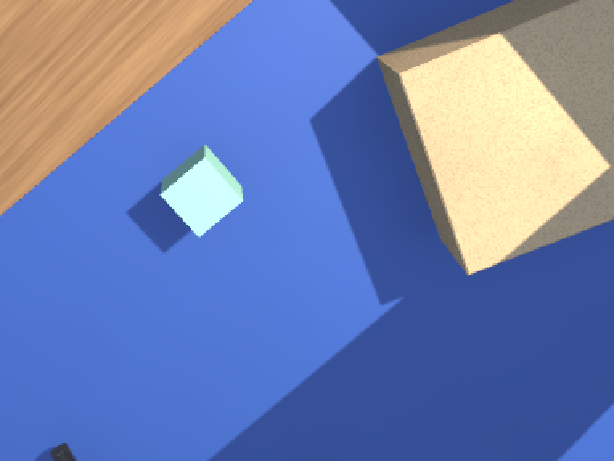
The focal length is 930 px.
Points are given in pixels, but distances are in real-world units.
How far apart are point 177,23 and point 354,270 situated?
0.146m

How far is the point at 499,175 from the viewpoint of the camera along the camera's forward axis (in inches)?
15.65

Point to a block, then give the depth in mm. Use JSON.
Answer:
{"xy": [201, 190], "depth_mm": 414}

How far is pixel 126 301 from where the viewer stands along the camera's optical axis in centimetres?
45.4

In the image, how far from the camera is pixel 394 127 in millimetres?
441

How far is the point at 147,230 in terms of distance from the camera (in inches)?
17.49

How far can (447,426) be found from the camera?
49.4cm

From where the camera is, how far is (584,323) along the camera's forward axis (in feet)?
1.585

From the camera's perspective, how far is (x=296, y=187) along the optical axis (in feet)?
1.460

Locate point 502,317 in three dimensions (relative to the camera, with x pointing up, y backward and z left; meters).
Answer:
(-0.044, -0.477, -0.099)

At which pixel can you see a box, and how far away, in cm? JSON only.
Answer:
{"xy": [589, 97], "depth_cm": 39.1}

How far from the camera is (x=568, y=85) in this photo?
1.275ft

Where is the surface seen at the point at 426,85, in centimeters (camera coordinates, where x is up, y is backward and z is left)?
(5.9, -38.2, -4.8)
